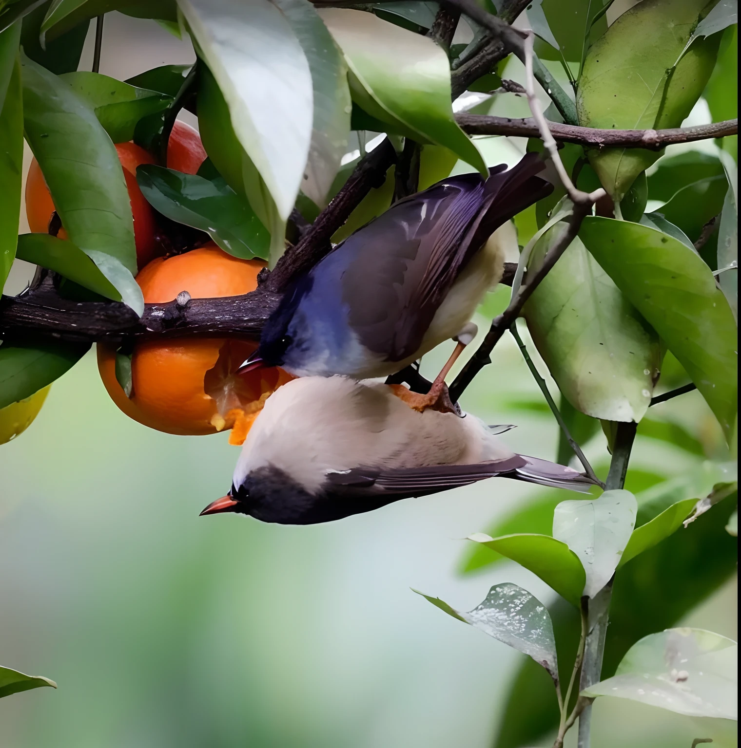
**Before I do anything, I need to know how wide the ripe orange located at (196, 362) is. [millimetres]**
It's about 58 mm across.

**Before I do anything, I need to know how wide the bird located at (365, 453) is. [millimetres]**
It's about 36 mm across.

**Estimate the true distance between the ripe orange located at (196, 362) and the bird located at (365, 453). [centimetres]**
About 5.6 cm.

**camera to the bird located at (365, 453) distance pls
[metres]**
Looks like 0.260 m.

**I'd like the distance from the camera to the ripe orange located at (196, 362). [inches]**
About 10.6 in from the camera.

